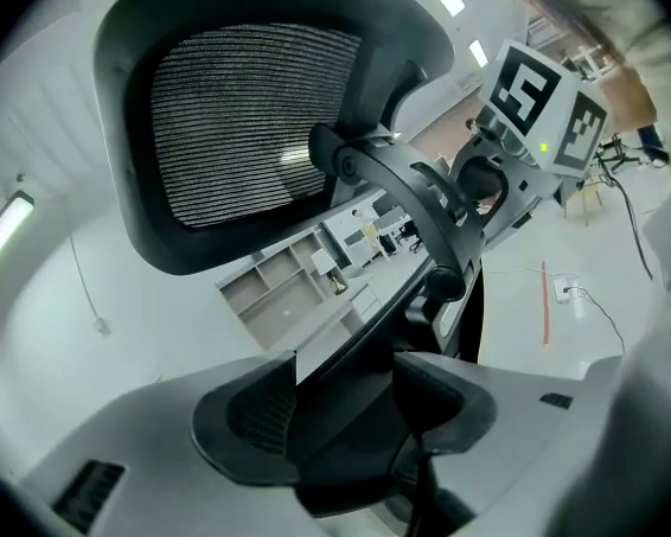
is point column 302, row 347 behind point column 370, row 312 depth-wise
no
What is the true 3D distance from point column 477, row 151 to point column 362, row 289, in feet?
3.9 feet
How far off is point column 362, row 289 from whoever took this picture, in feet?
4.2 feet
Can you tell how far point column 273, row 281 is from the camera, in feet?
4.5 feet
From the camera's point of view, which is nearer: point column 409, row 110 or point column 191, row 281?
point column 191, row 281
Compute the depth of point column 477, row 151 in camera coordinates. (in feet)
0.5 feet
